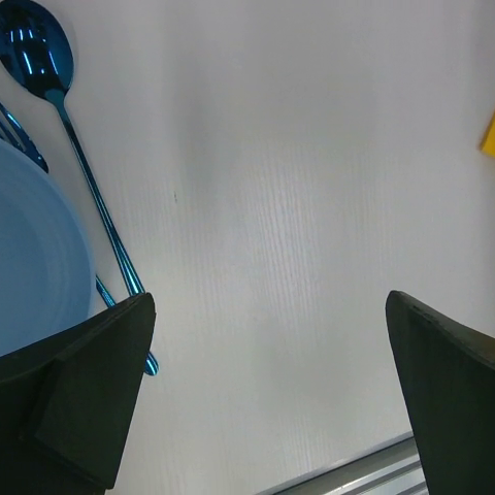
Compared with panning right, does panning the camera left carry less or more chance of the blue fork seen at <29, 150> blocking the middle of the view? more
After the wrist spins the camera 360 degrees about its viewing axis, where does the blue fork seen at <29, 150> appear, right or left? left
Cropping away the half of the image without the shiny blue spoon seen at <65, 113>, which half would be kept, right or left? left
